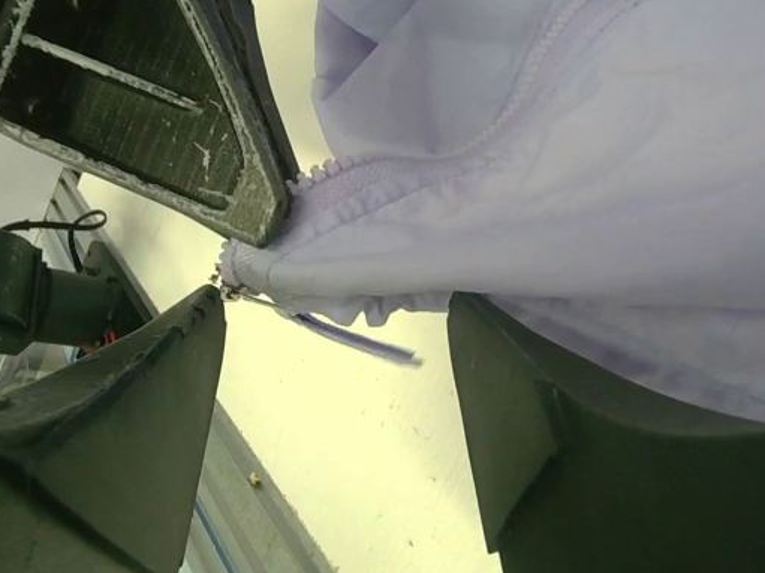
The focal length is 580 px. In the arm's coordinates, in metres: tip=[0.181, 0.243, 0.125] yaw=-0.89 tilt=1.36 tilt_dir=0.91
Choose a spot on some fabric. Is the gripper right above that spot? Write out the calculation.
Fabric: at (527, 9)
Where the gripper would land: (336, 300)
Offset right in the picture ≈ 0.028 m
Offset up in the picture ≈ 0.122 m
Picture right, in the arm's axes = (cos(yaw), sin(yaw)) = (cos(-0.89), sin(-0.89)) = (0.629, -0.777)
Picture up, in the arm's axes = (-sin(yaw), cos(yaw)) = (0.777, 0.629)
Move = offset right × picture right + offset up × picture up = 0.028 × (0.629, -0.777) + 0.122 × (0.777, 0.629) = (0.112, 0.055) m
Target = tip + move = (0.181, 0.243) + (0.112, 0.055) = (0.293, 0.298) m
Length of the move = √(0.112² + 0.055²) = 0.125 m
Lined up (within 0.02 m)? 0.125 ≥ 0.02, so no
